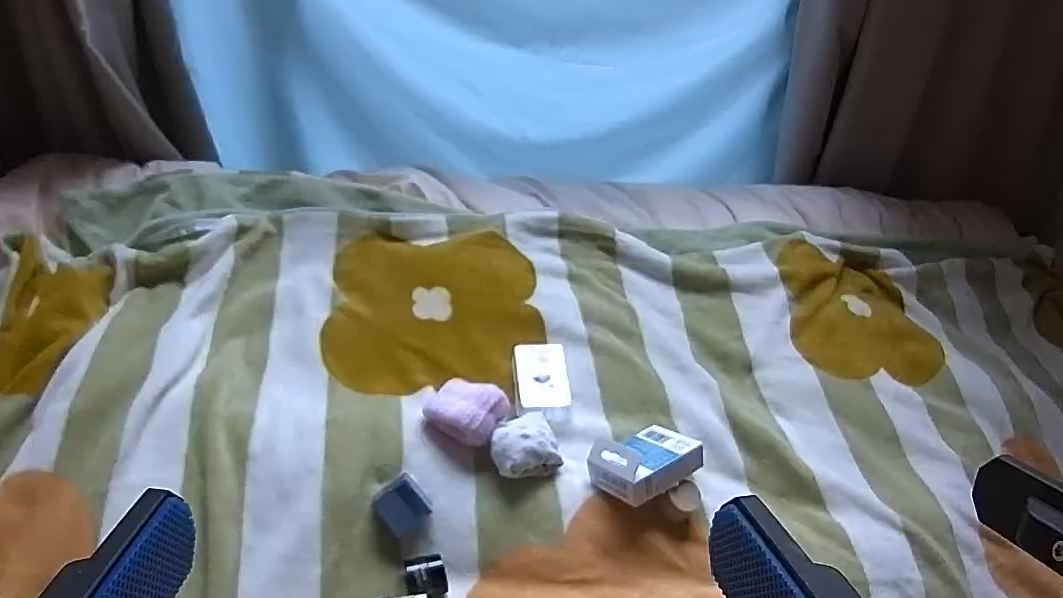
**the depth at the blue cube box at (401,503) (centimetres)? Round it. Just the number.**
53

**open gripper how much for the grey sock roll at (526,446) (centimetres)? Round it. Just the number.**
6

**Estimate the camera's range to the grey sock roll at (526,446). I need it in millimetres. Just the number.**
566

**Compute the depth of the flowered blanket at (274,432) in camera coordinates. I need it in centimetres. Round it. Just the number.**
59

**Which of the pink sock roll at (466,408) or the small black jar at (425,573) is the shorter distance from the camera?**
small black jar

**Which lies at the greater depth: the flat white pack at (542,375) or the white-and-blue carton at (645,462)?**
flat white pack

